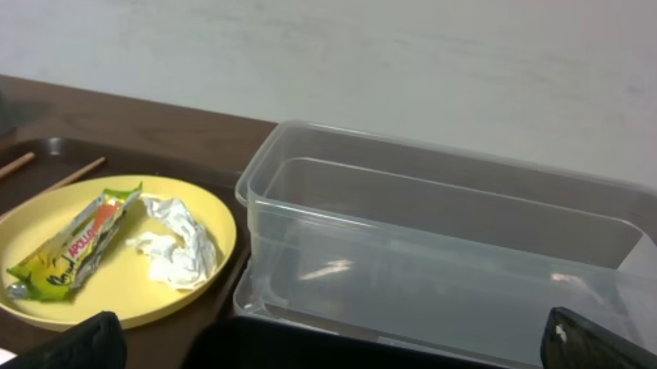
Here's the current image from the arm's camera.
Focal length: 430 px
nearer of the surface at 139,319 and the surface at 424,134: the surface at 139,319
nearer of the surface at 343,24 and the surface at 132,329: the surface at 132,329
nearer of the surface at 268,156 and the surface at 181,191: the surface at 268,156
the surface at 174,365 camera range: 26.2 cm
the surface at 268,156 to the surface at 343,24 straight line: 30.6 cm
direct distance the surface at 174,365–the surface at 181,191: 18.2 cm
